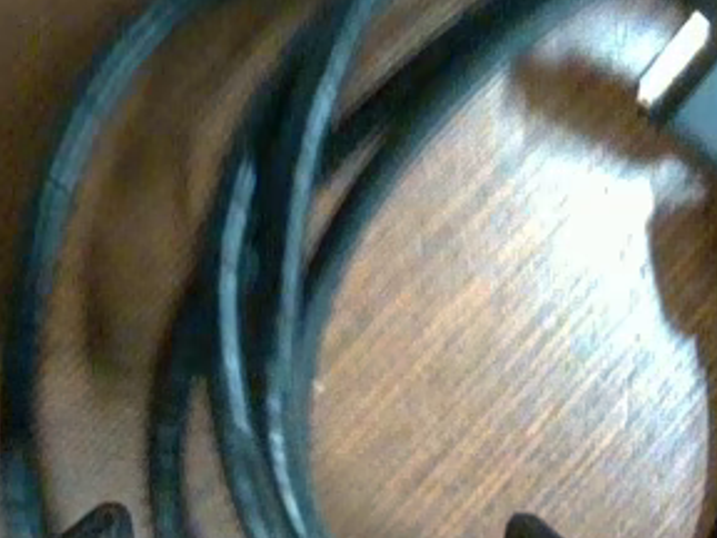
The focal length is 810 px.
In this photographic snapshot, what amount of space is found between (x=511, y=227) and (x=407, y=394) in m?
0.032

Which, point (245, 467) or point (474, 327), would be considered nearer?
point (245, 467)

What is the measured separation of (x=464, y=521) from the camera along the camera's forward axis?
5.44 inches

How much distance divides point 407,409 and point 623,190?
0.052m

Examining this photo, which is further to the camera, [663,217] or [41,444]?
[663,217]

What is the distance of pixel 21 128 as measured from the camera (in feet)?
0.350

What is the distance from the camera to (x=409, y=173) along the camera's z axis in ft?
0.411

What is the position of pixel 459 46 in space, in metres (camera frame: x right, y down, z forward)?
(0.014, -0.031, 0.114)

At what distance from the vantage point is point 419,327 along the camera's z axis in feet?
0.426

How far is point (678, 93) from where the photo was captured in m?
0.118

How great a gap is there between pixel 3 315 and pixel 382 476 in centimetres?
6.3

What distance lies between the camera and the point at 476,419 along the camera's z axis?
13.6 cm

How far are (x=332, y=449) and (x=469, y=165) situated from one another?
0.050 metres

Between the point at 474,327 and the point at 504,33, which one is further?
the point at 474,327

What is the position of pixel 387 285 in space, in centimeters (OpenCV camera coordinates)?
(0.4, 0.3, 12.7)

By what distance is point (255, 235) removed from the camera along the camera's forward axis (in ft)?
0.347

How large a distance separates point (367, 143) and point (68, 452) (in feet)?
0.203

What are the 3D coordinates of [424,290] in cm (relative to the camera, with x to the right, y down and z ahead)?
(1.0, 0.3, 12.9)

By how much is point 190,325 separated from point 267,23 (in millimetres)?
44

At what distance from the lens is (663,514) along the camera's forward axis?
0.498 feet

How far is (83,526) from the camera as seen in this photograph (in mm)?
84
